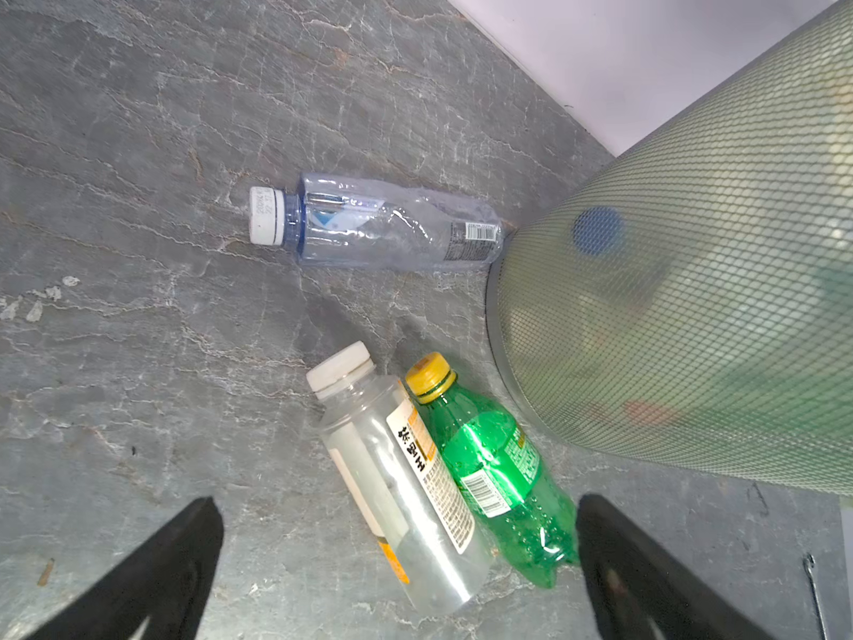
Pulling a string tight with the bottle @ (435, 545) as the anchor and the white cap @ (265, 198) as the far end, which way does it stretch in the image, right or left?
Left.
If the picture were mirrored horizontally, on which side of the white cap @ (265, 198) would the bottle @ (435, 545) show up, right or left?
Left.
